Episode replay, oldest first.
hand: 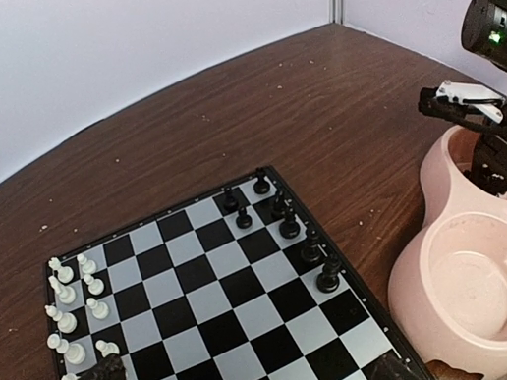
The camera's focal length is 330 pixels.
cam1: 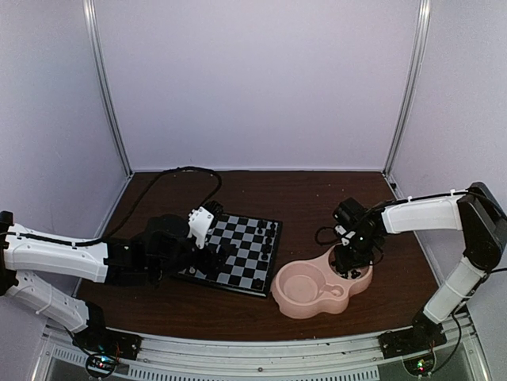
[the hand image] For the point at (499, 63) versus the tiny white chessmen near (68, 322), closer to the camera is the point at (499, 63).
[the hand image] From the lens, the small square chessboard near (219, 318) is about 26 centimeters away.
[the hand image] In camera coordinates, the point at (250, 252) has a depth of 30 centimeters.
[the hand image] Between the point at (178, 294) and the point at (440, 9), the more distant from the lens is the point at (440, 9).
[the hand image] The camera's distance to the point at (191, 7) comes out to 55 centimeters.
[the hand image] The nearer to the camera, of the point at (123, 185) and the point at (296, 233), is the point at (296, 233).
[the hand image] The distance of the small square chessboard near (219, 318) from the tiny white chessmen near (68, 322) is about 14 centimeters.
